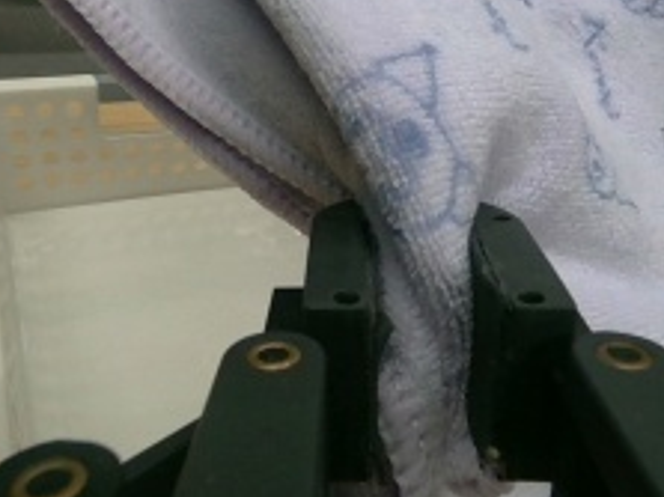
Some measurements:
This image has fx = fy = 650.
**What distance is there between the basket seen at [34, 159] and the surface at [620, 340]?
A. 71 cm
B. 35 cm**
B

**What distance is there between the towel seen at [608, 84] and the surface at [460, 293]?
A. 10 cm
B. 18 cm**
A

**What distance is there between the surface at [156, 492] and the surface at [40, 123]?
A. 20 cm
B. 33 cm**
B

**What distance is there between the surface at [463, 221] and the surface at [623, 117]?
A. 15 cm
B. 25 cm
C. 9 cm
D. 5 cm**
C

